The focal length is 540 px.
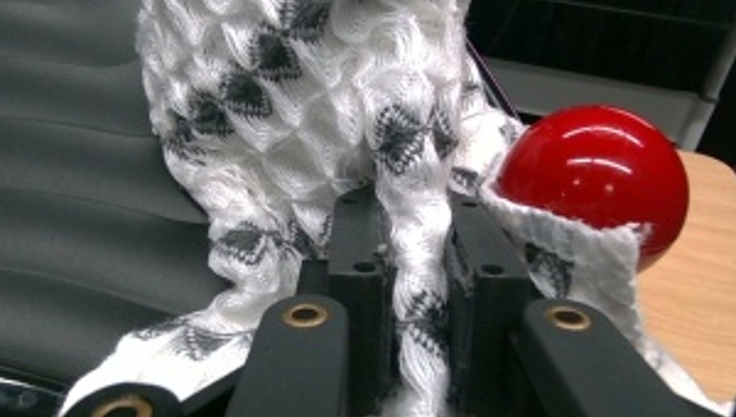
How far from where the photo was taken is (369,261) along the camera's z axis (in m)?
0.081

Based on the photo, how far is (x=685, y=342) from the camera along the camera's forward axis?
0.875 ft

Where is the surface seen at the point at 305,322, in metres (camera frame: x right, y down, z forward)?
(-0.008, 0.015, 0.070)

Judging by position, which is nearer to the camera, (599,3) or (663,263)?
(663,263)

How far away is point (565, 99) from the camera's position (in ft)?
5.460

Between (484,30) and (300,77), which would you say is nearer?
(300,77)

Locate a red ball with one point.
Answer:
(597, 177)

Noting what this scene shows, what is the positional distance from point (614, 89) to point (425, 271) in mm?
1722

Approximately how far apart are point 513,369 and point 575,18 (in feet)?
5.539

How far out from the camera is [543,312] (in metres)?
0.074

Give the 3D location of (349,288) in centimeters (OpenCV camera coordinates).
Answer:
(-0.3, 1.2, 7.8)

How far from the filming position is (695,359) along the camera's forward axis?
257 mm

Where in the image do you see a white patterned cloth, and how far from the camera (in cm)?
[332,79], 9.7 cm

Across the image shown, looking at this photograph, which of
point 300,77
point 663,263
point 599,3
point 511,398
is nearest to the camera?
point 511,398

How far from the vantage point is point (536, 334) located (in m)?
0.070

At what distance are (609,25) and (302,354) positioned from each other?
1.715 metres

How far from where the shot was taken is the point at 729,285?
0.311 metres

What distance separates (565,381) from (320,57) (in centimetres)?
6.7

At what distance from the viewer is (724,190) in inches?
16.46
